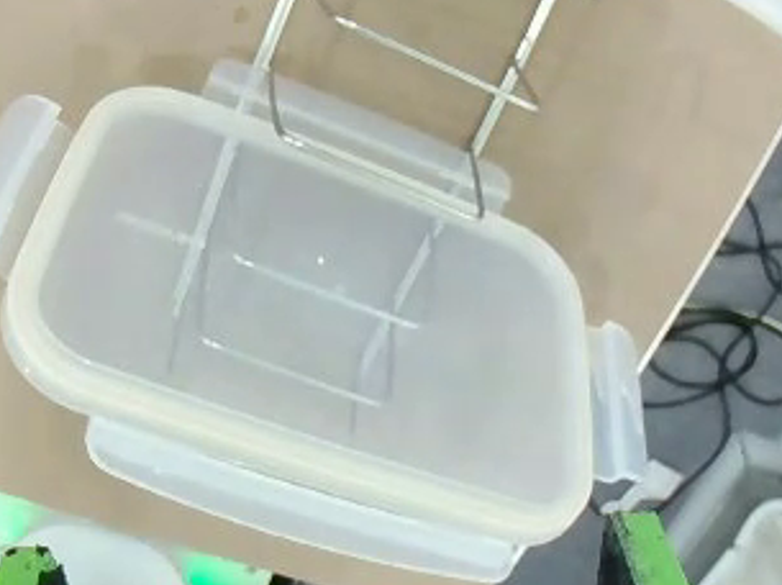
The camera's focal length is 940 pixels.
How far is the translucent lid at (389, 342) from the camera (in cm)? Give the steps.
Real span ≈ 18.2 cm
Edge pixels: (38, 218), (589, 413)
Span in the image = √((589 − 38)² + (413 − 218)²) = 584 px
Distance from the camera = focal length × real span ÷ span in the image = 940 × 18.2 ÷ 584 = 29.3 cm
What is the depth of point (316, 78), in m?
0.347
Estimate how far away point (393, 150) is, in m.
0.337
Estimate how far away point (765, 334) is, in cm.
148.0
